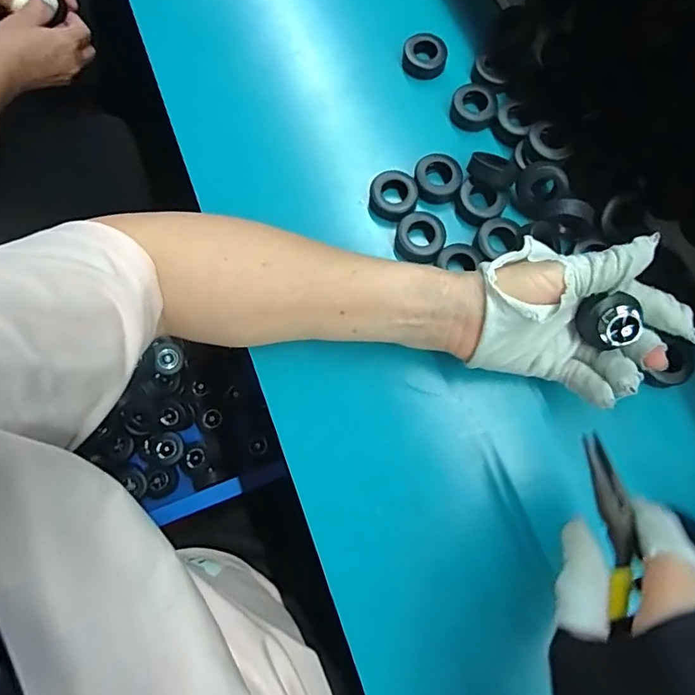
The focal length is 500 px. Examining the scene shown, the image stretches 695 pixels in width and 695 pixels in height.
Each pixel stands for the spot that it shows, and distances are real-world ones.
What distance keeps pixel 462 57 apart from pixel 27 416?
15.94 inches

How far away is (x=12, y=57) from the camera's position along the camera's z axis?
0.509 meters

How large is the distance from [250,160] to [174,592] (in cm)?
30.9

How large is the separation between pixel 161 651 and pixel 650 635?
239mm

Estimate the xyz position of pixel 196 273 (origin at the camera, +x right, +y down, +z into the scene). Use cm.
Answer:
(-9.4, -4.8, 31.7)

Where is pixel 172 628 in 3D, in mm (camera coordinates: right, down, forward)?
(-96, 153, 298)

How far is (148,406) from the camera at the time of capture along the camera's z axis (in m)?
0.588

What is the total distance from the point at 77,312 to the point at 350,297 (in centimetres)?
14.9

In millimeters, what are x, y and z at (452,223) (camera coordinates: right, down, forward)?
(84, -101, 393)

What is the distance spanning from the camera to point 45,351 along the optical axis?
0.776ft

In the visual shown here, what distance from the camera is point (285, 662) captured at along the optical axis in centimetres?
38.3

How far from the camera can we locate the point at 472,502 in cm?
40.5

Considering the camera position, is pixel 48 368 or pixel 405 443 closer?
pixel 48 368

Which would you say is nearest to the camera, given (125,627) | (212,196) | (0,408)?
(0,408)

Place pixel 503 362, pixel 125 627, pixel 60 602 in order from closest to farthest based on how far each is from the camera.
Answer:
pixel 60 602, pixel 125 627, pixel 503 362

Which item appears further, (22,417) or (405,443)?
(405,443)

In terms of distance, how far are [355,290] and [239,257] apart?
0.250 feet

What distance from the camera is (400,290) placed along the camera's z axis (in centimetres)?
31.1

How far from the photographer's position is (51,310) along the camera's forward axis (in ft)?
0.810

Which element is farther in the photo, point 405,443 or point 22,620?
point 405,443

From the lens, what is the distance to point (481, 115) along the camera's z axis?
38.8 cm

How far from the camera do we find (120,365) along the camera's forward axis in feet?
0.965

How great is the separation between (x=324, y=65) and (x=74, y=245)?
0.270m
